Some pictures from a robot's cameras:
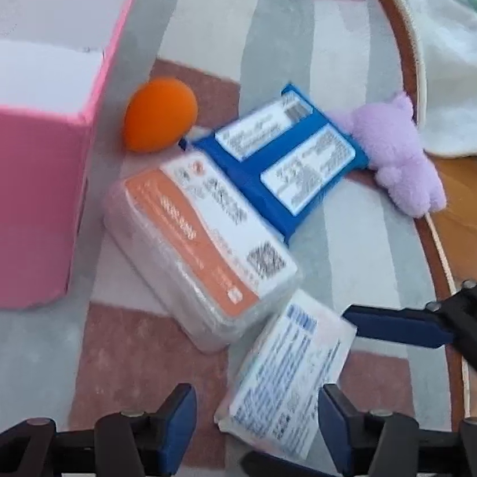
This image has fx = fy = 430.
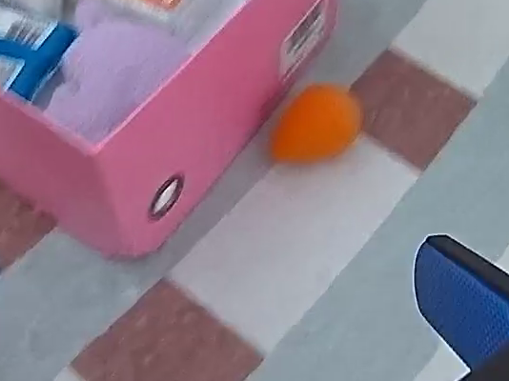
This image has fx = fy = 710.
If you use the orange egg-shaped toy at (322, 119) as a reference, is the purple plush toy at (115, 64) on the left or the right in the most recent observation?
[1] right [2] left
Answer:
2
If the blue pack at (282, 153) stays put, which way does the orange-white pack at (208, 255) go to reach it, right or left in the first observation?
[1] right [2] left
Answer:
1
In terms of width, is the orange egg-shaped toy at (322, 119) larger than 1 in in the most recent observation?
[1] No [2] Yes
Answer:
2
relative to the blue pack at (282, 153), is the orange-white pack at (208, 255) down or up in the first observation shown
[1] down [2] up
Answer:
1
